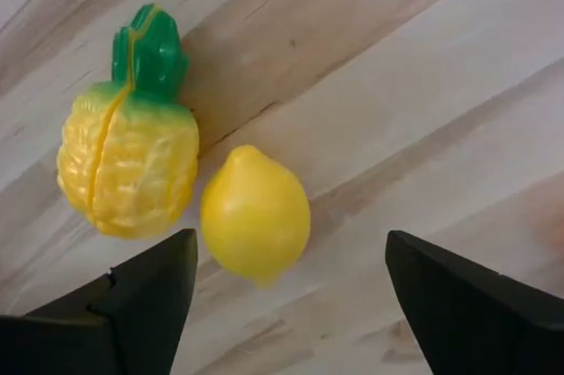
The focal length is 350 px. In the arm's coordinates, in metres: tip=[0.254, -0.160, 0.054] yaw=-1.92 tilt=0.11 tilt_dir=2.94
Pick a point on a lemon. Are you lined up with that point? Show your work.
Lemon: at (255, 215)
Going straight down, the gripper lands at: (284, 187)
Gap right in the picture ≈ -0.011 m
Gap up in the picture ≈ -0.007 m
Picture right, in the arm's axes = (cos(yaw), sin(yaw)) = (cos(-1.92), sin(-1.92)) = (-0.342, -0.940)
Picture up, in the arm's axes = (-sin(yaw), cos(yaw)) = (0.940, -0.342)
Move = gap right × picture right + gap up × picture up = -0.011 × (-0.342, -0.940) + (-0.007) × (0.940, -0.342) = (-0.003, 0.013) m
Goal = tip + move = (0.254, -0.160) + (-0.003, 0.013) = (0.251, -0.147) m
Distance to move = √((-0.003)² + 0.013²) = 0.013 m
Lined up (within 0.02 m)? 0.013 < 0.02, so yes
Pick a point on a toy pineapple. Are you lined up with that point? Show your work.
Toy pineapple: at (129, 158)
Going straight down, the gripper lands at: (284, 187)
Gap right in the picture ≈ -0.058 m
Gap up in the picture ≈ 0.016 m
Picture right, in the arm's axes = (cos(yaw), sin(yaw)) = (cos(-1.92), sin(-1.92)) = (-0.342, -0.940)
Picture up, in the arm's axes = (-sin(yaw), cos(yaw)) = (0.940, -0.342)
Move = gap right × picture right + gap up × picture up = -0.058 × (-0.342, -0.940) + 0.016 × (0.940, -0.342) = (0.035, 0.049) m
Goal = tip + move = (0.254, -0.160) + (0.035, 0.049) = (0.289, -0.111) m
Distance to move = √(0.035² + 0.049²) = 0.060 m
Lined up (within 0.02 m)? 0.060 ≥ 0.02, so no
